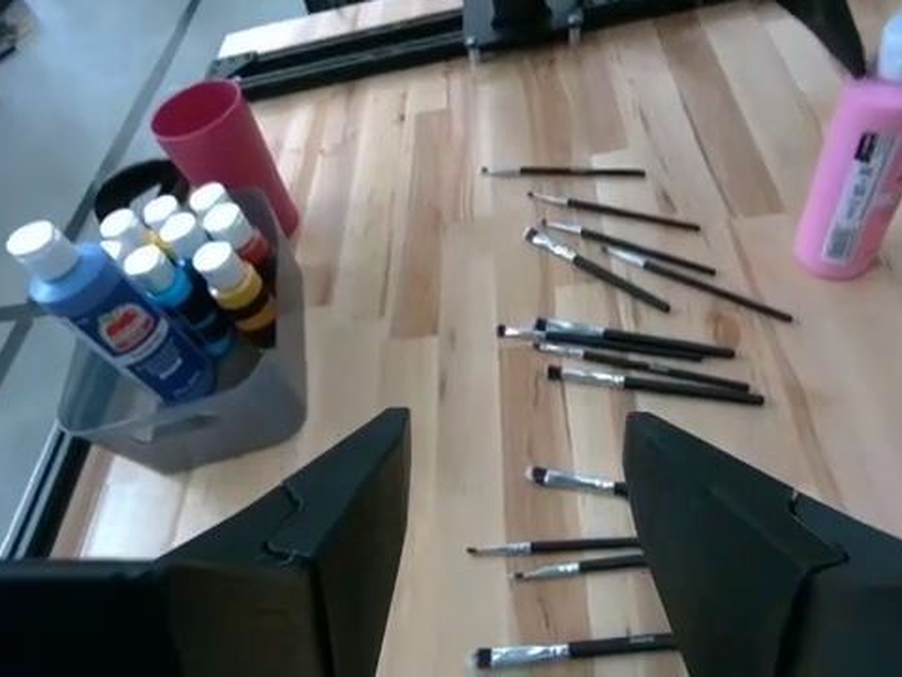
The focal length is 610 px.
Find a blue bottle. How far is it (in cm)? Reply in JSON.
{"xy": [81, 290], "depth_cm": 35.4}
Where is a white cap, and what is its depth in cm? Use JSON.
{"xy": [40, 247], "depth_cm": 33.9}
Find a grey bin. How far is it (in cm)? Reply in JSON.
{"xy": [173, 439], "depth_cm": 39.1}
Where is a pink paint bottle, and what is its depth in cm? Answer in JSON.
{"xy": [893, 102], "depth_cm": 31.1}
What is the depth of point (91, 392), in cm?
42.5
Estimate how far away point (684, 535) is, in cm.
8.3
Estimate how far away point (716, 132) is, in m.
0.517
